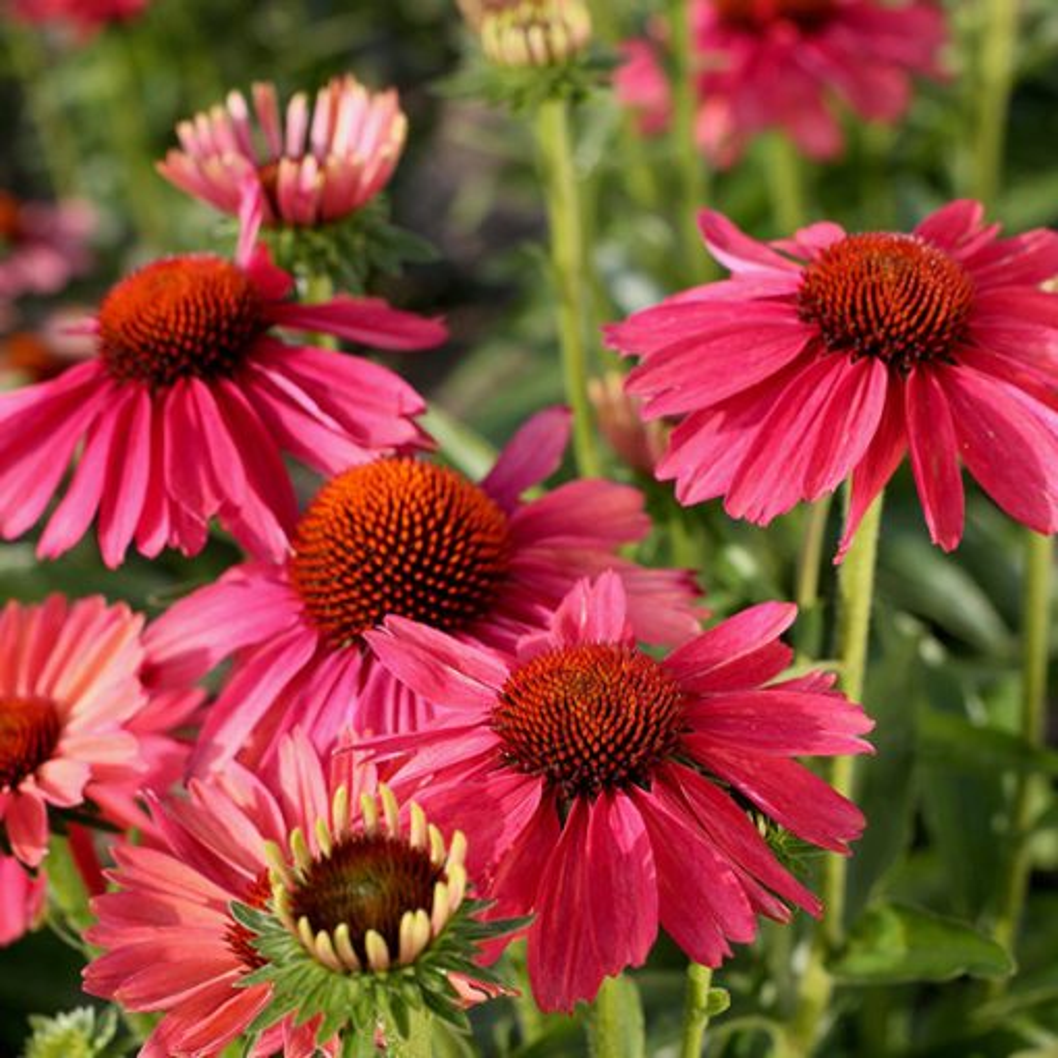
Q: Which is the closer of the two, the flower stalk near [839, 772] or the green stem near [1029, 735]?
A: The flower stalk.
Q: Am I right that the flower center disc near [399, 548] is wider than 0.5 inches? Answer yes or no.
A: Yes.
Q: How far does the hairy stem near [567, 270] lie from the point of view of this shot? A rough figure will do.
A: 22 inches.
